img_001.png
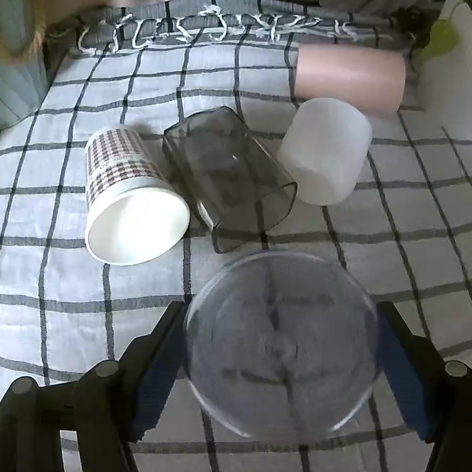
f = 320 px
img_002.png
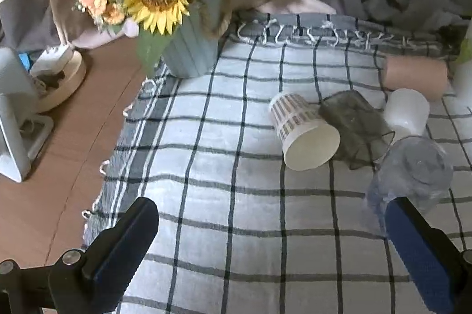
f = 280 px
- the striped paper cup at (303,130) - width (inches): 2.4
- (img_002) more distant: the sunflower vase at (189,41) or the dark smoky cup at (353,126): sunflower vase
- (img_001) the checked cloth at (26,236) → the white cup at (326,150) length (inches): 10.2
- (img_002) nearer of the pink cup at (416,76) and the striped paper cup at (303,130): striped paper cup
